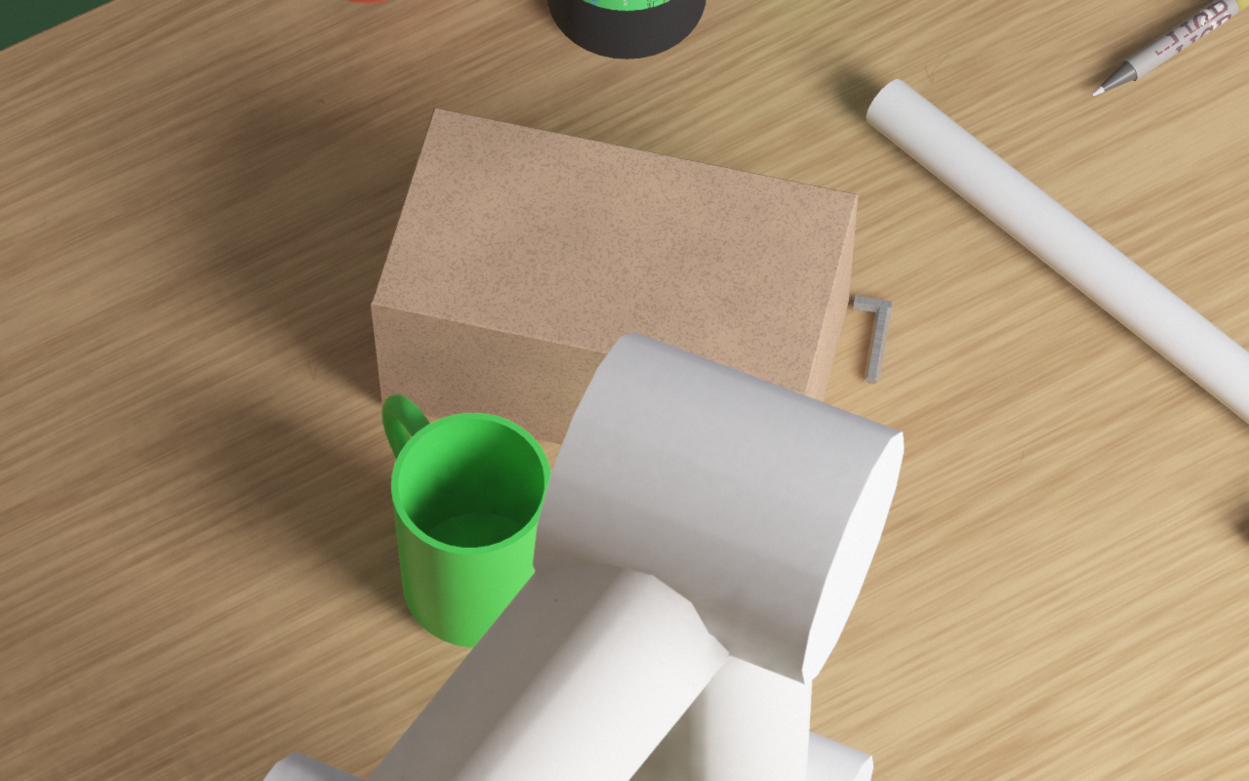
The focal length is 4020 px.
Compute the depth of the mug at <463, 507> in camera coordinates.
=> Looks like 1.76 m.
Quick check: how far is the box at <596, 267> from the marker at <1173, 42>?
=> About 0.33 m.
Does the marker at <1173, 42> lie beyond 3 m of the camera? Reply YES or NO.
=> NO
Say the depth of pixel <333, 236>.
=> Estimated at 1.84 m.
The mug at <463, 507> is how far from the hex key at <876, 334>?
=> I'd say 0.21 m.
